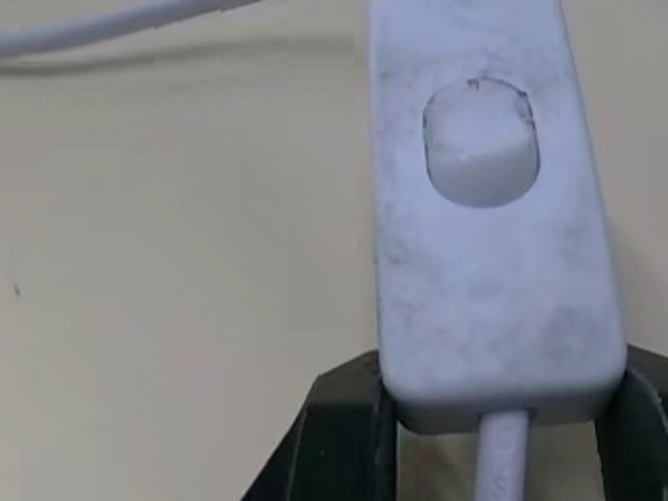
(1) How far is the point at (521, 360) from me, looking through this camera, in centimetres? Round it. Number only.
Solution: 8
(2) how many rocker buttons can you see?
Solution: there's just one rocker button.
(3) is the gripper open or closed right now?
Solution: closed around an object
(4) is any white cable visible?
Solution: yes, some white cable is visible.
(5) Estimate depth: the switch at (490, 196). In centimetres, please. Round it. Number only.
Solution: 9
